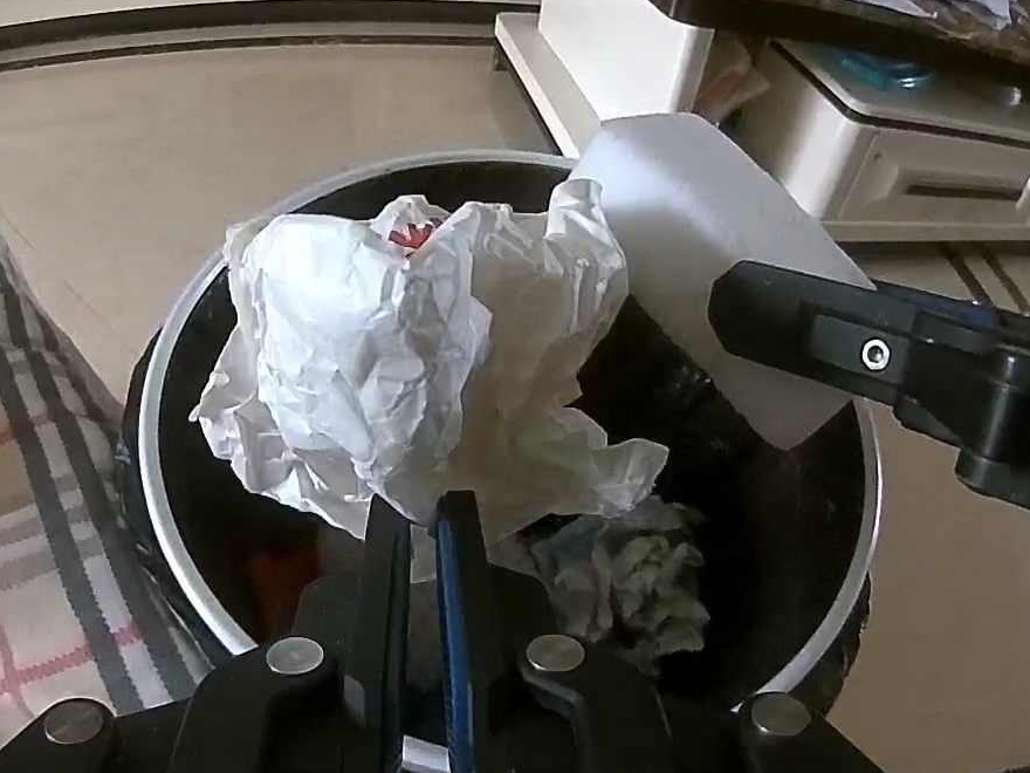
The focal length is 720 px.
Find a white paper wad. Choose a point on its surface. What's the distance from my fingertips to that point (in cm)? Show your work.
Where the fingertips would meet: at (422, 519), depth ≈ 13.1 cm
White paper wad: at (400, 370), depth ≈ 10.8 cm
Ahead = object depth − fingertip depth = 10.8 − 13.1 = -2.3 cm
Right of the fingertips ≈ -0.3 cm
Down from the fingertips ≈ -2.9 cm
Straight-line distance = √(ahead² + right² + down²) = √((-2.3)² + (-0.3)² + (-2.9)²) = 3.7 cm
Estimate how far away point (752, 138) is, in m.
1.022
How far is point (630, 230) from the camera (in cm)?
14.6
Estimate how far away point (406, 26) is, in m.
1.501
